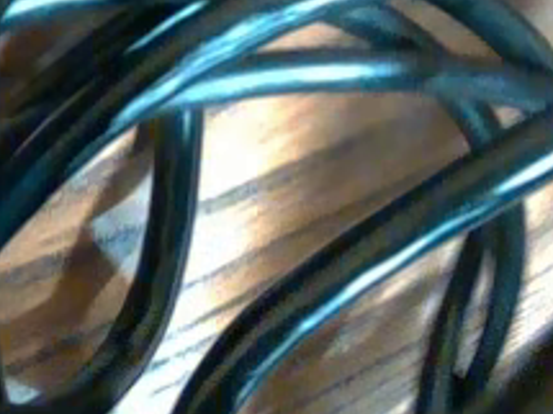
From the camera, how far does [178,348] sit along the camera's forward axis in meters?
0.103

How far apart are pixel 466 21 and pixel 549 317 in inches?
2.94

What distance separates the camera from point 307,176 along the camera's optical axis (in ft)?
0.330

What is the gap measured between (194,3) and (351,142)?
0.034 m

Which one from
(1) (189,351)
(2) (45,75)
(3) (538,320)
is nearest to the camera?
(2) (45,75)

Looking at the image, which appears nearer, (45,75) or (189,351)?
(45,75)

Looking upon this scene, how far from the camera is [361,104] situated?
0.326 feet

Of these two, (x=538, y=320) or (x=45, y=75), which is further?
(x=538, y=320)

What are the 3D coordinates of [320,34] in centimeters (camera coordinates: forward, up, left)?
(8.6, 1.8, -0.4)

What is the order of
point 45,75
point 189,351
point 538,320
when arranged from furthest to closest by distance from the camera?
point 538,320, point 189,351, point 45,75

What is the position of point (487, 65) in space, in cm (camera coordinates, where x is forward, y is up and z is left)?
(9.0, 1.5, -2.2)

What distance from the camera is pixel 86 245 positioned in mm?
88

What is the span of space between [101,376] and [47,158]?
0.085ft

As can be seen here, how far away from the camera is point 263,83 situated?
3.15 inches

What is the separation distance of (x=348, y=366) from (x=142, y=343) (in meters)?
0.043

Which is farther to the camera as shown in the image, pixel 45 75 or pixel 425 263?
pixel 425 263

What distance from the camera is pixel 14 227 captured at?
0.246 feet

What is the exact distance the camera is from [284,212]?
10.2 cm

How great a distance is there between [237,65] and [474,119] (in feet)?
0.116

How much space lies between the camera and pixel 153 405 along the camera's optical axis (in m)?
0.106

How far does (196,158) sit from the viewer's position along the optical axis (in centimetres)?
8.5

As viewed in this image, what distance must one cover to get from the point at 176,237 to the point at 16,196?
0.063 feet

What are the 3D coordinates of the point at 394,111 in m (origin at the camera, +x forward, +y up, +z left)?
(0.103, 0.012, -0.014)
